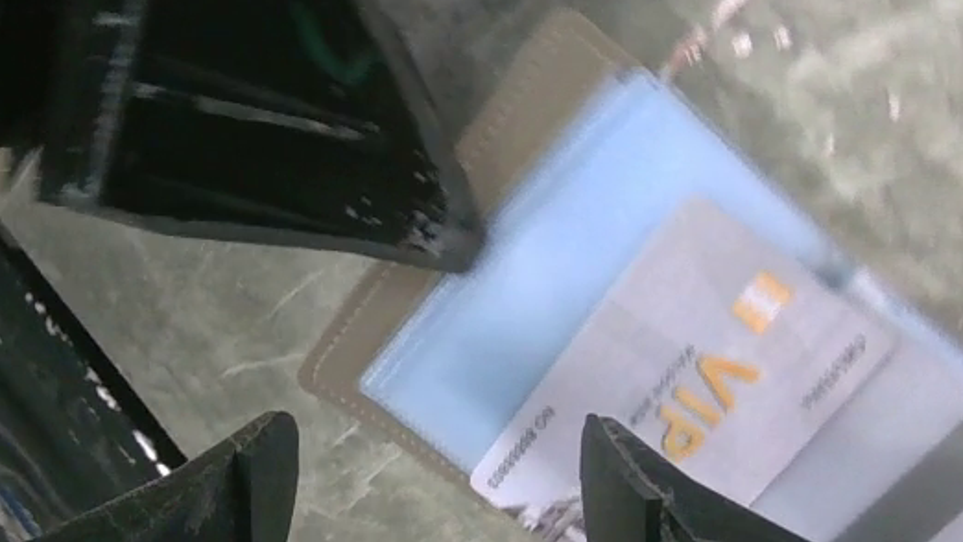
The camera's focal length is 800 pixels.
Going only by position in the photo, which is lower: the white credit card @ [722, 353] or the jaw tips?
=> the jaw tips
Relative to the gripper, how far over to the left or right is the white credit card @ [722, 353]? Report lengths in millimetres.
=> right 61 mm
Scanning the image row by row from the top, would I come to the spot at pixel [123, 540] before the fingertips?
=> no
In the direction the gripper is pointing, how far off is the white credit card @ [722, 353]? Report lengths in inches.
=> 1.1 in
